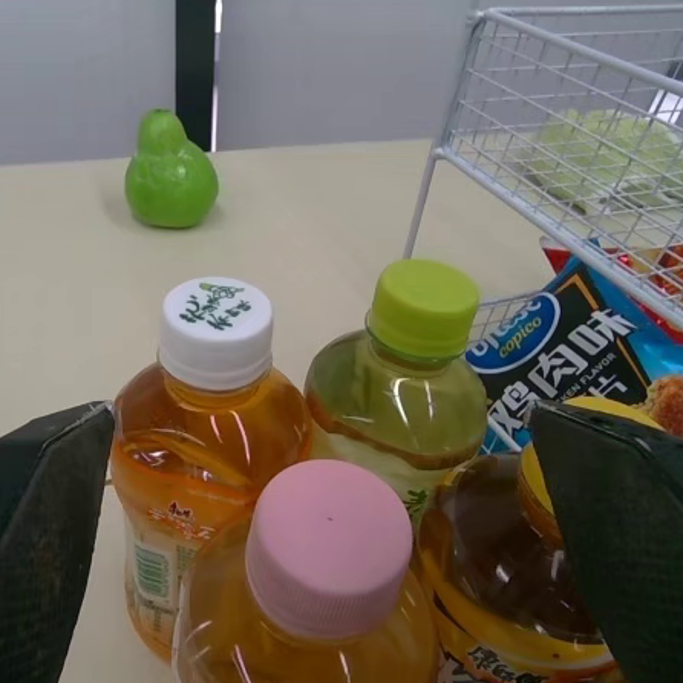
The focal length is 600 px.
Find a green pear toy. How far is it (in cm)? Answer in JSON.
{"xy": [172, 181], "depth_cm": 46.7}
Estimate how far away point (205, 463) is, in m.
0.166
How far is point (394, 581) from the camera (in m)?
0.103
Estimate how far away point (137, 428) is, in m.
0.171
